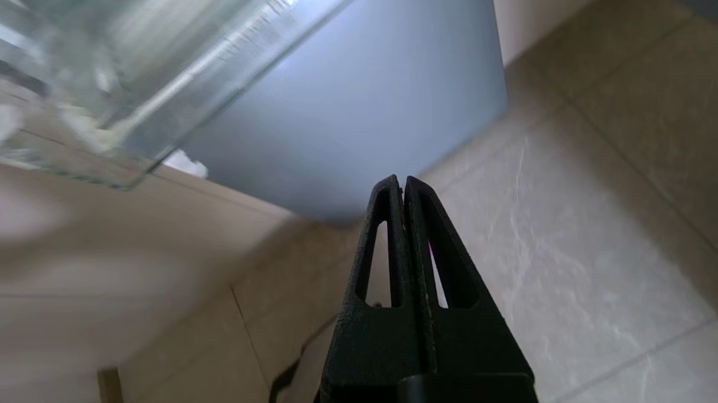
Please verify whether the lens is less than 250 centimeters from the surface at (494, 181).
Yes.
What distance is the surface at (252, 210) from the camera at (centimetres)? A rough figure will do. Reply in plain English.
Looks like 104 centimeters.
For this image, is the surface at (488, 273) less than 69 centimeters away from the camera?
No.
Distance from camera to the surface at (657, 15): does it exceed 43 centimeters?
Yes.
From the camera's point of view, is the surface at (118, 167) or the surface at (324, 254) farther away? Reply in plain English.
The surface at (324, 254) is the farther one.
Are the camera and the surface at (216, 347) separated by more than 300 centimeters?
No.
